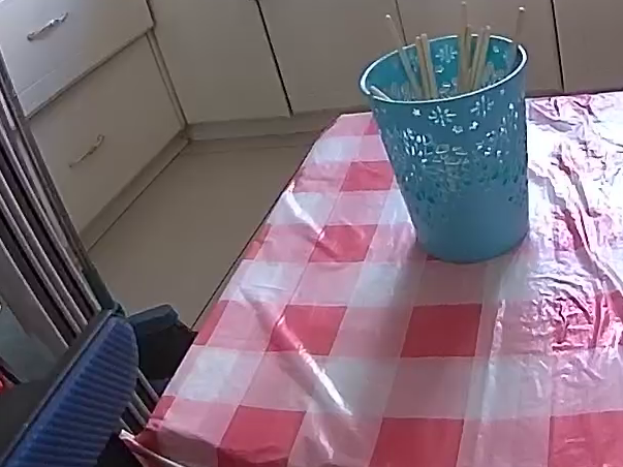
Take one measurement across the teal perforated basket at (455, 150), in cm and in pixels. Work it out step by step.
Physical span ≈ 19.4 cm
Edge pixels: (443, 37), (445, 259)
Apparent span = sqrt((445 - 443)^2 + (259 - 37)^2) = 222 px
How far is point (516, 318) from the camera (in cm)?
45.5
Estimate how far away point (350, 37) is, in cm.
159.7
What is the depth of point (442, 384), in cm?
41.2
